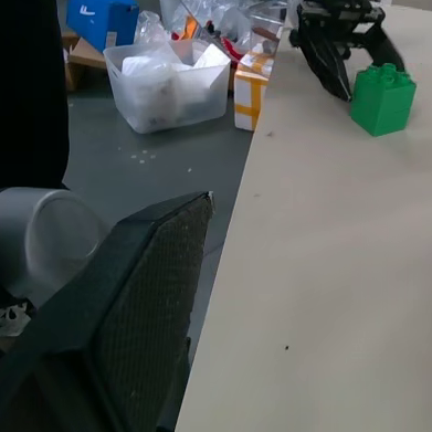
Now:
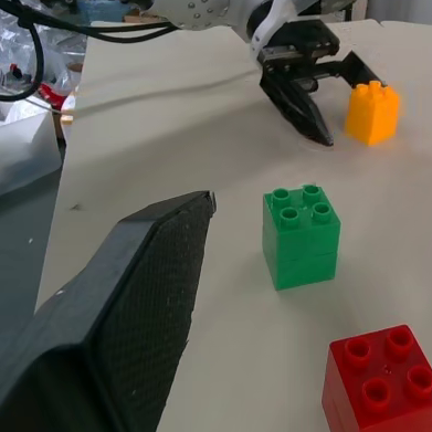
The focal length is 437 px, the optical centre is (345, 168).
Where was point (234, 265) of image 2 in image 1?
[393, 220]
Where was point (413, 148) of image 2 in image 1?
out of view
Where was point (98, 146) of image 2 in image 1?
[289, 91]
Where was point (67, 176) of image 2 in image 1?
[263, 110]
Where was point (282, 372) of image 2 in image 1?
[426, 323]
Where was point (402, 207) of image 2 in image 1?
out of view
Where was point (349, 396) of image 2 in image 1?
out of view
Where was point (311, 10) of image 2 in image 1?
moved
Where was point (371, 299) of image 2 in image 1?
out of view
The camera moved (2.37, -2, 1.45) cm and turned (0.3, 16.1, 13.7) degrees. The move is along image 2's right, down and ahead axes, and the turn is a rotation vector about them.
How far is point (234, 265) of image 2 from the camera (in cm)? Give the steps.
Same point in image 1: (393, 220)
Lens distortion: small
Without the rotation = (393, 220) rotated by (-0.3, -16.1, -13.7) degrees = (282, 224)
Parallax in x = 282 - 234 = 48 px
Pixels from centre = 282 - 345 = -63 px
Depth = (focal length * move right - pixels from centre * move ahead) / parallax = (437 * 2.37 - (-63) * 1.45) / 48 = (1035.69 - (-91.35)) / 48 = 1127.04 / 48 = 23.5 cm
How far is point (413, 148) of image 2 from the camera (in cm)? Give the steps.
Same point in image 1: out of view, so can't triangulate
Depth ≈ 36.2 cm
